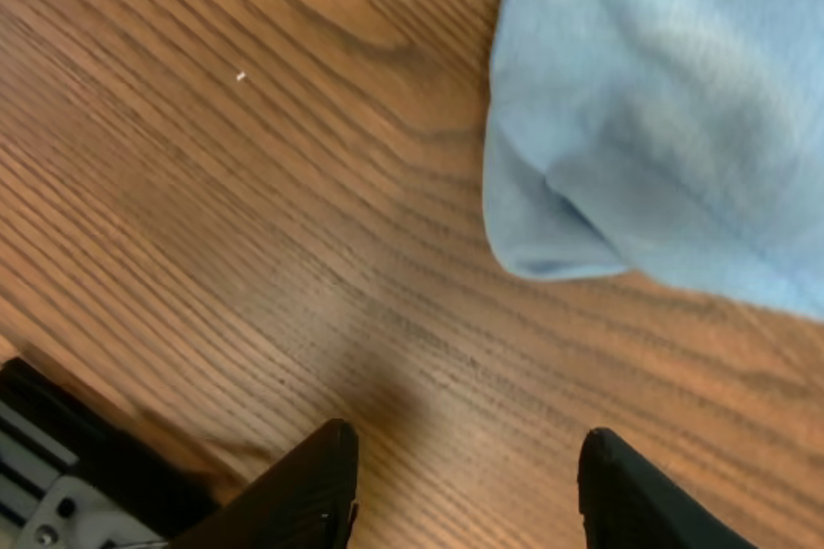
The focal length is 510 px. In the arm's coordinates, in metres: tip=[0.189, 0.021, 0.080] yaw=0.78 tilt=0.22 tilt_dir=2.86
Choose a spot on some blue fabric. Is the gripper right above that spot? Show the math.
Blue fabric: at (730, 142)
Going straight down, the gripper lands at: (496, 295)
Gap right in the picture ≈ 0.072 m
Gap up in the picture ≈ 0.054 m
Picture right, in the arm's axes = (cos(yaw), sin(yaw)) = (cos(0.78), sin(0.78)) = (0.711, 0.703)
Picture up, in the arm's axes = (-sin(yaw), cos(yaw)) = (-0.703, 0.711)
Move = gap right * picture right + gap up * picture up = 0.072 * (0.711, 0.703) + 0.054 * (-0.703, 0.711) = (0.013, 0.089) m
Target = tip + move = (0.189, 0.021) + (0.013, 0.089) = (0.202, 0.110) m
Length of the move = sqrt(0.013^2 + 0.089^2) = 0.090 m
Lined up (within 0.02 m)? 0.090 >= 0.02, so no
